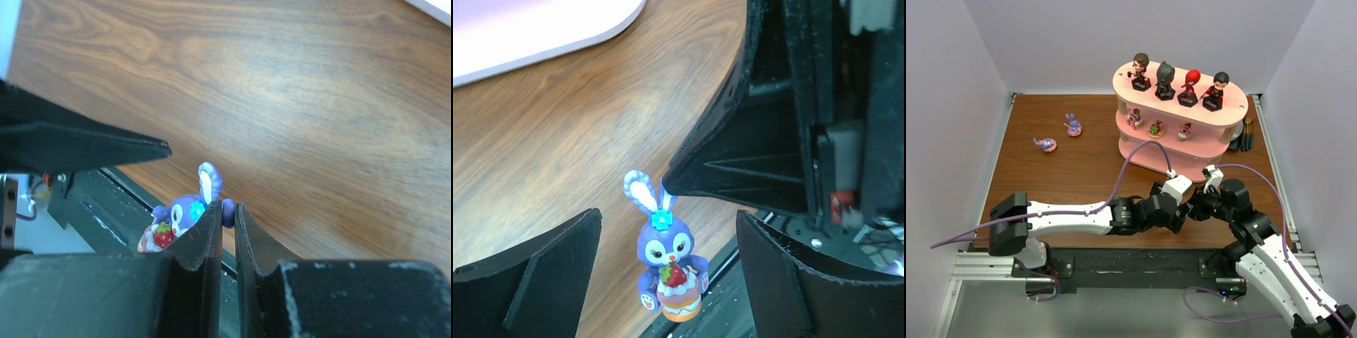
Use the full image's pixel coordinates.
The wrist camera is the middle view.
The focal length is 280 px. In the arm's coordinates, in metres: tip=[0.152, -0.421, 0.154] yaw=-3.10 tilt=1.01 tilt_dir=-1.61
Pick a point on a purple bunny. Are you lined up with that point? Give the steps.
Purple bunny: at (664, 260)
Spot straight below the gripper: (664, 216)
Error right in the image ≈ 0.001 m
Error up in the image ≈ -0.026 m
Image right, in the arm's axes = (cos(yaw), sin(yaw)) = (cos(-3.10), sin(-3.10)) = (-0.999, -0.042)
Image up, in the arm's axes = (-sin(yaw), cos(yaw)) = (0.042, -0.999)
Move = error right * image right + error up * image up = 0.001 * (-0.999, -0.042) + (-0.026) * (0.042, -0.999) = (-0.002, 0.026) m
Target = tip + move = (0.152, -0.421) + (-0.002, 0.026) = (0.150, -0.395) m
Distance to move = sqrt((-0.002)^2 + 0.026^2) = 0.026 m
Lined up (within 0.02 m)? 0.026 >= 0.02, so no
